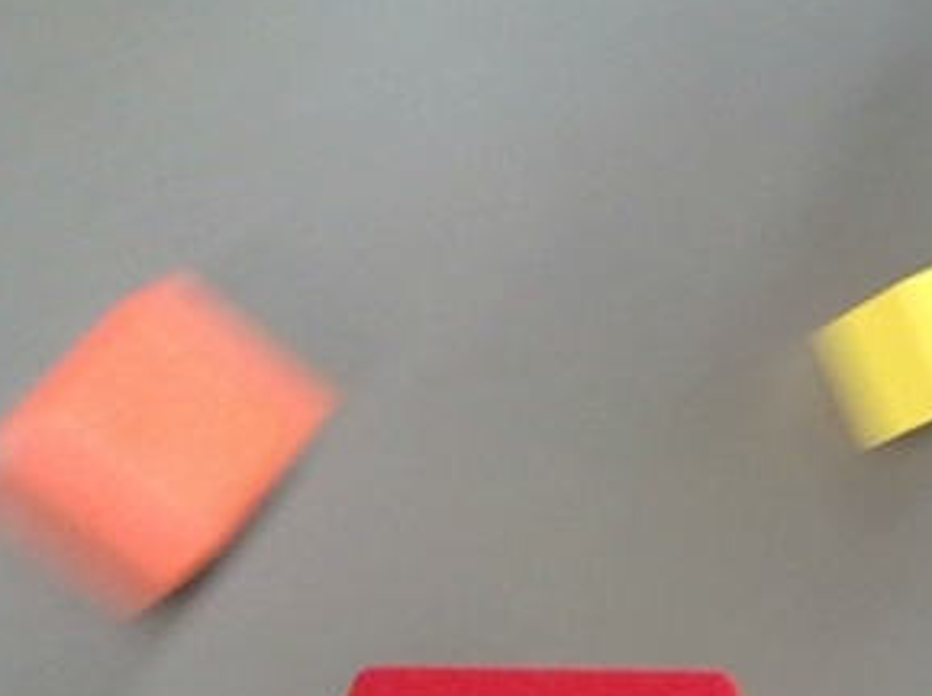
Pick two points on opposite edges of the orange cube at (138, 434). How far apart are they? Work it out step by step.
Physical size ≈ 5.1 cm
Edges: (56, 368), (243, 517)
Size in pixels = √((243 - 56)² + (517 - 368)²) = 239 px
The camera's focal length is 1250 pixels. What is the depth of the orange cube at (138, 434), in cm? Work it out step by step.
Depth = focal length × physical size / size in pixels = 1250 × 5.1 / 239 = 26.7 cm
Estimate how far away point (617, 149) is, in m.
0.434
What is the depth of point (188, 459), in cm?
27.8
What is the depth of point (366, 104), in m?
0.383
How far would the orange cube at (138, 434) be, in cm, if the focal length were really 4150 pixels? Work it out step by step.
Depth = focal length × physical size / size in pixels = 4150 × 5.1 / 239 = 88.6 cm
